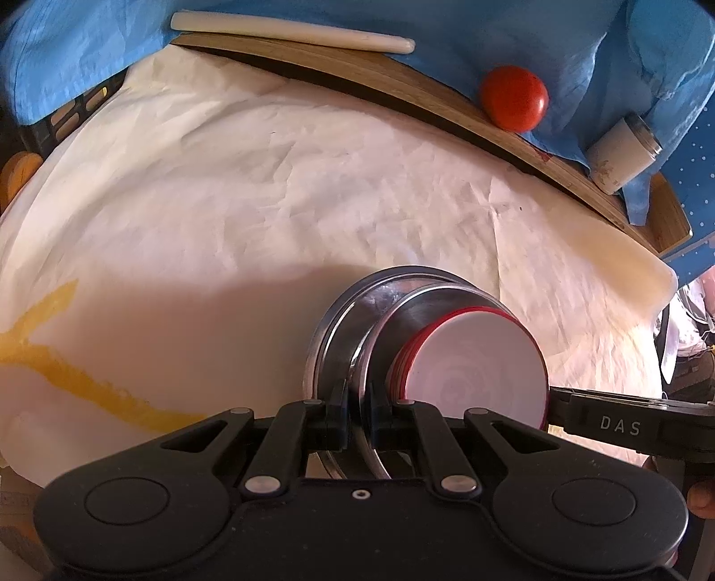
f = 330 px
What's the front-to-back distance from point (151, 417) to the red tomato @ (513, 98), relative to the camera in centimeters? Tell me briefly. -> Just about 8.9 cm.
At which pixel can you see a wooden board, and how far away, in centimeters? -> (402, 75), 25.8 cm
